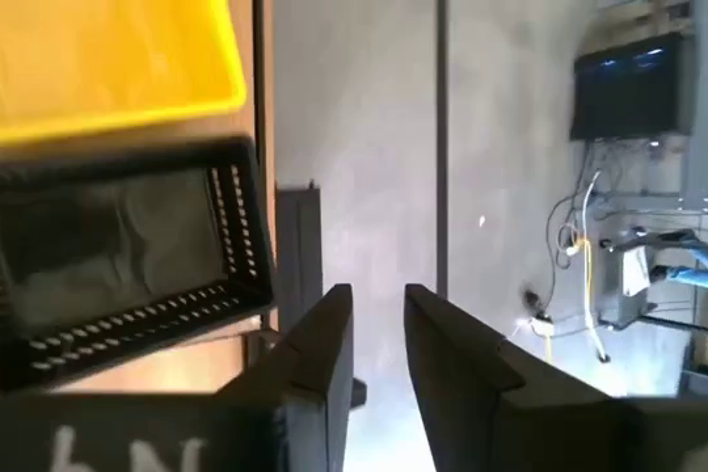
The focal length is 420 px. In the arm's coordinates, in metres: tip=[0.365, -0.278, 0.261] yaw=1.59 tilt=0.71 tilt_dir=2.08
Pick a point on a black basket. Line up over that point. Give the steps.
Black basket: at (97, 269)
Spot straight below the gripper: (147, 249)
Error right in the image ~ -0.030 m
Error up in the image ~ -0.012 m
Image right, in the arm's axes = (cos(yaw), sin(yaw)) = (cos(1.59), sin(1.59)) = (-0.019, 1.000)
Image up, in the arm's axes = (-sin(yaw), cos(yaw)) = (-1.000, -0.019)
Move = error right * image right + error up * image up = -0.030 * (-0.019, 1.000) + (-0.012) * (-1.000, -0.019) = (0.013, -0.030) m
Target = tip + move = (0.365, -0.278) + (0.013, -0.030) = (0.378, -0.308) m
Length of the move = sqrt(0.013**2 + (-0.030)**2) = 0.033 m
Lined up before moving (within 0.02 m)? 0.033 >= 0.02, so no
